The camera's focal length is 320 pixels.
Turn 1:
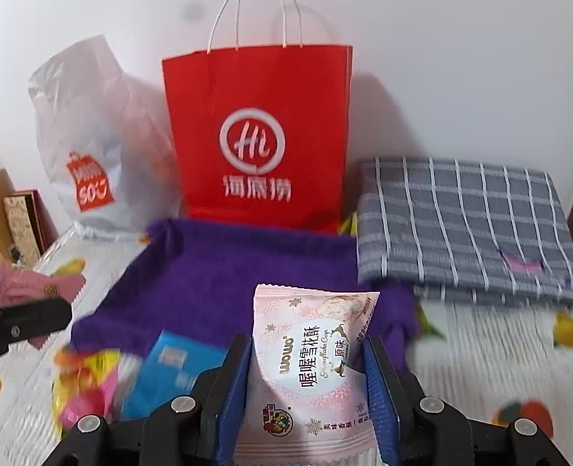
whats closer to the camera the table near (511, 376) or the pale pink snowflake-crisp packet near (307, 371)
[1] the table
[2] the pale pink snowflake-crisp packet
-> [2] the pale pink snowflake-crisp packet
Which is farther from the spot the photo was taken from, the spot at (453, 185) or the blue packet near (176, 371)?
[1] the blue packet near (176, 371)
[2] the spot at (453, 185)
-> [2] the spot at (453, 185)
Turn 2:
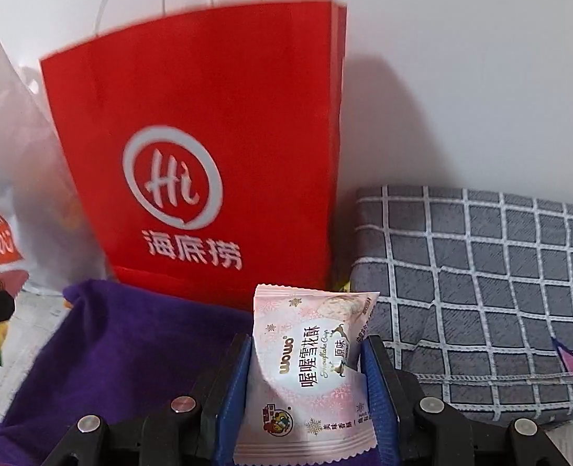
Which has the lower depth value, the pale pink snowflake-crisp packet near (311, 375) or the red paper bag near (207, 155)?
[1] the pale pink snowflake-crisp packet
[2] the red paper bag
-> [1] the pale pink snowflake-crisp packet
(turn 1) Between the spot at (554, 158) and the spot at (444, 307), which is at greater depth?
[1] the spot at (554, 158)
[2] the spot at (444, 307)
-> [1] the spot at (554, 158)
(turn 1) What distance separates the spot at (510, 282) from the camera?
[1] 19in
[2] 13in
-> [2] 13in
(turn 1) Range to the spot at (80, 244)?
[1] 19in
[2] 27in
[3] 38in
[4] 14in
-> [1] 19in
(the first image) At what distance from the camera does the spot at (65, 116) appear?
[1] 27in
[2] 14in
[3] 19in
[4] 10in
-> [2] 14in
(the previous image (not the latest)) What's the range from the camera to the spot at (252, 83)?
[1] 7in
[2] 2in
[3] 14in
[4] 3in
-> [3] 14in
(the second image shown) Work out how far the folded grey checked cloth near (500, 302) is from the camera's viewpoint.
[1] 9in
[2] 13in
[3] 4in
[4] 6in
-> [1] 9in
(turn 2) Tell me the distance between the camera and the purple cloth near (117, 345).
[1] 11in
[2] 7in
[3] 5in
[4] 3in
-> [1] 11in
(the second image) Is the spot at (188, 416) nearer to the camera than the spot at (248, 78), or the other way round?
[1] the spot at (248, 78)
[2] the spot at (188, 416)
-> [2] the spot at (188, 416)
